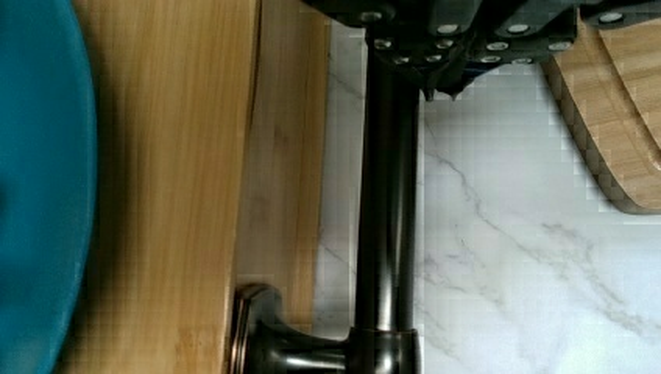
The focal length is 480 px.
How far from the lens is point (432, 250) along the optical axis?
245 millimetres

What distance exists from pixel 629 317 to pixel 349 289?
0.132 meters

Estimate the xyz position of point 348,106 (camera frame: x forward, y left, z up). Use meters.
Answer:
(0.262, -0.006, 0.041)

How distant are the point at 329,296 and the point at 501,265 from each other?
0.285 feet

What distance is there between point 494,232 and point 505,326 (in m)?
0.045

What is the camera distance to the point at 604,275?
230 millimetres

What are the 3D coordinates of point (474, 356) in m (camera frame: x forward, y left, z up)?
(0.232, -0.066, -0.084)

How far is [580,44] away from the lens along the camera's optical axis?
23.0 centimetres

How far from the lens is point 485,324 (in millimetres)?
234

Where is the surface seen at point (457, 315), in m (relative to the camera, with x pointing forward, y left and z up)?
(0.237, -0.059, -0.066)

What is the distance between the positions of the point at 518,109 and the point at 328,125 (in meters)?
0.100

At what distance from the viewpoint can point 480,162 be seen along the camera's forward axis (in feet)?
0.815

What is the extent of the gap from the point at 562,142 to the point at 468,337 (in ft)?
0.355

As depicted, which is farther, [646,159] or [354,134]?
[354,134]

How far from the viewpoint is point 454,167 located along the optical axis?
0.250 m

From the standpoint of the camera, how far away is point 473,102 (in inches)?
10.02

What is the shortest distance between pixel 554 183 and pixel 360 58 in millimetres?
120

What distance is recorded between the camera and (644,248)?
0.229m

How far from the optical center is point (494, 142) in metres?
0.249
